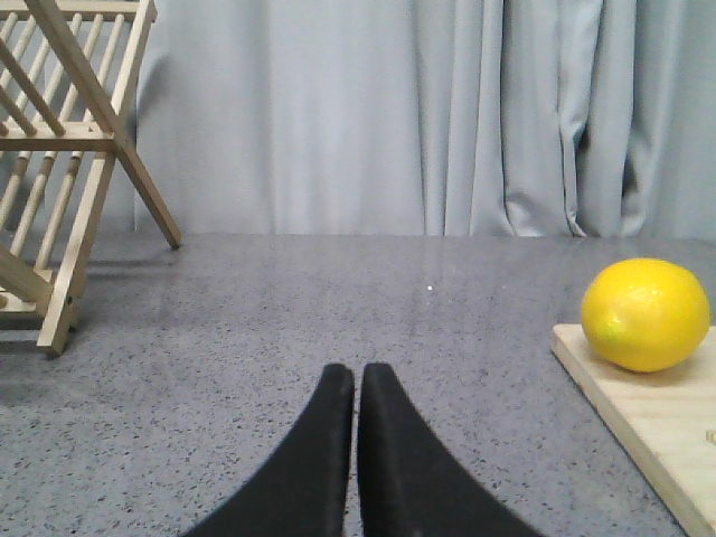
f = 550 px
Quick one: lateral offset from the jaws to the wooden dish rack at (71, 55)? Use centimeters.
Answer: left by 19.4 centimeters
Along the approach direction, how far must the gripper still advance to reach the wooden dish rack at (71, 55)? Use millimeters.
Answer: around 312 millimeters
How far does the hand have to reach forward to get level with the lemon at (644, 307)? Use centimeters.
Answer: around 17.8 centimeters
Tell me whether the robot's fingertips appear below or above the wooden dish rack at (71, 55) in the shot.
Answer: below
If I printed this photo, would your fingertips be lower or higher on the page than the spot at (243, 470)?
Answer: higher
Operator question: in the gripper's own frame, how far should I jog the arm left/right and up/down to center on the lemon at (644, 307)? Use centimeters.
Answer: right by 16.2 centimeters / down by 6.8 centimeters
